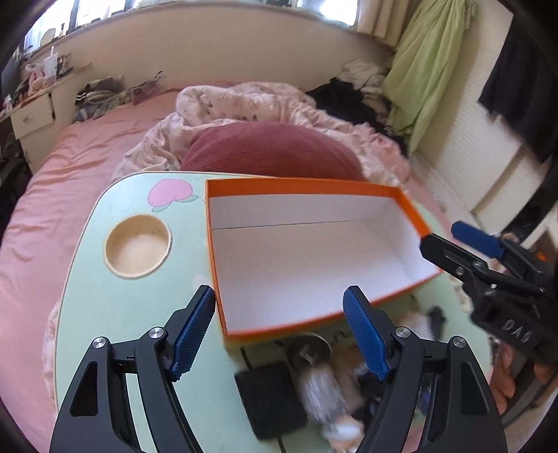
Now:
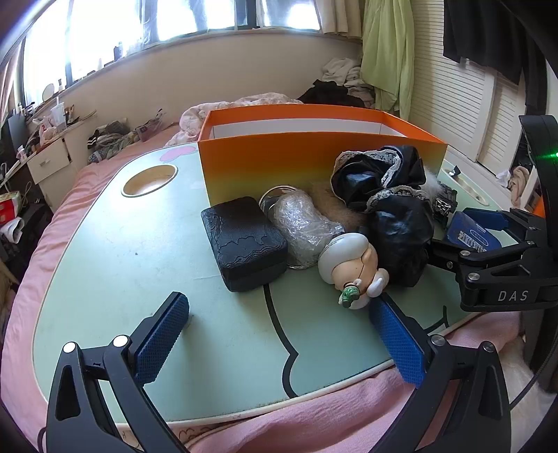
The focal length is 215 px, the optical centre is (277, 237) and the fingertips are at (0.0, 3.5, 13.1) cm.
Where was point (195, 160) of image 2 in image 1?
[192, 223]
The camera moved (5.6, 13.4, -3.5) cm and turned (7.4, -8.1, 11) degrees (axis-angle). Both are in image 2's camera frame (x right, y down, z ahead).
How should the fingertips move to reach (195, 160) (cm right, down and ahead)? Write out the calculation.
In image 1: (192, 223)
Lens distortion: too large to triangulate
Depth by eye ~ 27.4 cm
Right of the camera ~ -11.6 cm
Down from the camera ~ -10.8 cm
Offset = (right, down, depth) - fingertips = (-11.6, -10.8, 27.4) - (0.0, 3.5, 13.1) = (-11.6, -14.3, 14.3) cm
Would closing now pinch that exact spot? no
